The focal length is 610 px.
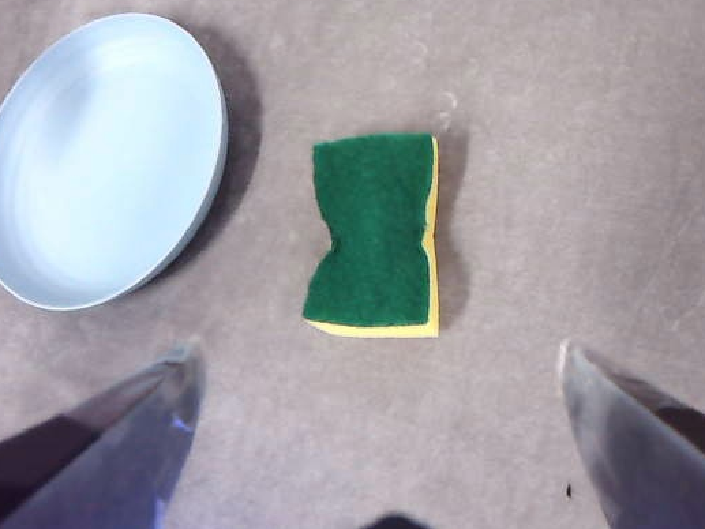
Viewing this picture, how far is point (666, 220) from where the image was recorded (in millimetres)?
286

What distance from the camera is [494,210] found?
1.053 feet

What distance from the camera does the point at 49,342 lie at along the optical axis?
0.427 m

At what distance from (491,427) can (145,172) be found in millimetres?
273

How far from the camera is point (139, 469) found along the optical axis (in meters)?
0.096

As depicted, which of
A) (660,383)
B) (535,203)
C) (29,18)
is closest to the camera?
(660,383)

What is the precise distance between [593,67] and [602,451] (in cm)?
26.4

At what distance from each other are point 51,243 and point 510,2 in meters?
0.336

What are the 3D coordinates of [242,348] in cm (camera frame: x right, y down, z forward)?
(-6.4, 4.9, 36.6)

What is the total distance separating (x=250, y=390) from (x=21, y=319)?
0.633 ft

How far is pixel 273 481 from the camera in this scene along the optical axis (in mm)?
341

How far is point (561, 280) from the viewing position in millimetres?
301

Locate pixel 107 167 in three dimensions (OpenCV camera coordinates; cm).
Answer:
(-16.7, -6.7, 42.8)

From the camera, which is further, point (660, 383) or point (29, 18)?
point (29, 18)

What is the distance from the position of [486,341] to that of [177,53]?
10.82 inches

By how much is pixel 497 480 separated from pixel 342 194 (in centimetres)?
16.0

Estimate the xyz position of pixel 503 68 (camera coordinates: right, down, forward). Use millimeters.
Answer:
(84, -109, 334)

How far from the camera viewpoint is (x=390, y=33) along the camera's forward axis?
0.367 metres

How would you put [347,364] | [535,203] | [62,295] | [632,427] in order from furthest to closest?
[62,295] → [347,364] → [535,203] → [632,427]

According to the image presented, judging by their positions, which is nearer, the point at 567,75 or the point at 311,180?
the point at 567,75

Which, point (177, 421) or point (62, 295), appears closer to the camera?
point (177, 421)

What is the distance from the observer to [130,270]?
1.320ft

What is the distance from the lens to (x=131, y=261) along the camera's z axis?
40.4cm
